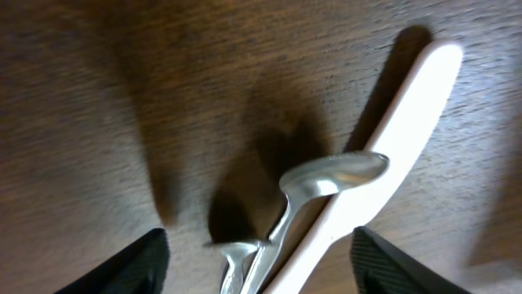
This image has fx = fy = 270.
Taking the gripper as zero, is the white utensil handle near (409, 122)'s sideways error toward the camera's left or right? Right
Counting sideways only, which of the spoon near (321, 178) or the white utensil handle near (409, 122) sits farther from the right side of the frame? The spoon
